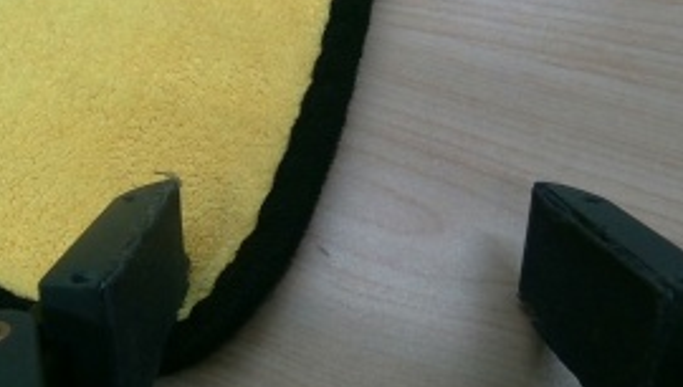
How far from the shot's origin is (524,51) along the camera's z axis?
0.139 meters

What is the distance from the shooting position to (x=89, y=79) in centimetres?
14.5

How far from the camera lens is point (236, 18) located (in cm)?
15.1

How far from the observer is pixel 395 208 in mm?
127

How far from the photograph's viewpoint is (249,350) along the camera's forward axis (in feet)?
0.383

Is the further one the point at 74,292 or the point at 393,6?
the point at 393,6

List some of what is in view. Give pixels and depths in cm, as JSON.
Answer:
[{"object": "cloth", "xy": [26, 46], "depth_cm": 15.1}]

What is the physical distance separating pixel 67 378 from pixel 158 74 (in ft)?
0.317

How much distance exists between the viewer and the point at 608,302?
76 mm

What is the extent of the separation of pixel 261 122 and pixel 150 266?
66 millimetres

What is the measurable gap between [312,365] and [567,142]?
7.6 centimetres

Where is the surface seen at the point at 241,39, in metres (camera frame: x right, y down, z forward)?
(-0.027, -0.042, 0.148)

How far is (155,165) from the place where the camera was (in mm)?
135

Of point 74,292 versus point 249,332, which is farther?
point 249,332

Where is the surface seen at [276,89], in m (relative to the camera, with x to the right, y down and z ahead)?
(-0.017, -0.027, 0.142)

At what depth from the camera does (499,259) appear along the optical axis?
4.89 inches

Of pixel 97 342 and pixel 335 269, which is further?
pixel 335 269
